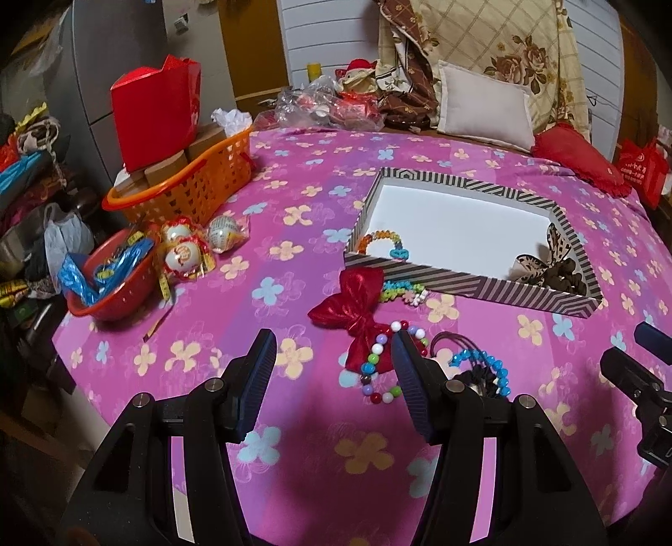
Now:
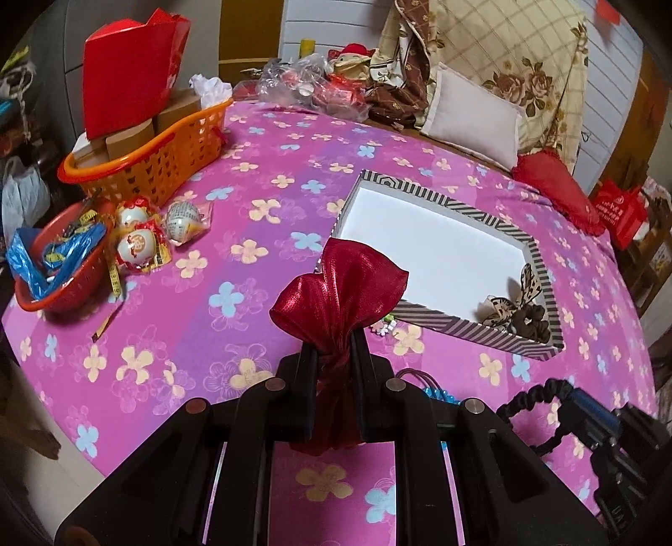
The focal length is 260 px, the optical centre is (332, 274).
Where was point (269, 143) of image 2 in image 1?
[295, 161]
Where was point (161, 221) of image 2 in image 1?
[203, 235]
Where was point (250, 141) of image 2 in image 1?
[277, 162]
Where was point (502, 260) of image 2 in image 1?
[528, 228]
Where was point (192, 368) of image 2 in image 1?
[237, 352]
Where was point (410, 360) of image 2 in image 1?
[445, 325]
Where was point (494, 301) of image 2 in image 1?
[520, 259]
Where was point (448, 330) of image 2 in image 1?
[480, 294]
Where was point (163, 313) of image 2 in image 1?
[210, 310]
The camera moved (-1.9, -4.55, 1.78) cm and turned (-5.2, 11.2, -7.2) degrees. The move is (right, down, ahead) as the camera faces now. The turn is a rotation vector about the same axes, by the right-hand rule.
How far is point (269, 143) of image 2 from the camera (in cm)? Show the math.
Same point in image 1: (295, 161)
Lens distortion: too large to triangulate
Estimated depth: about 49.4 cm
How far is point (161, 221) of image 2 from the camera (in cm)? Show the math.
Same point in image 1: (203, 235)
Lens distortion: too large to triangulate
Estimated depth: about 27.8 cm
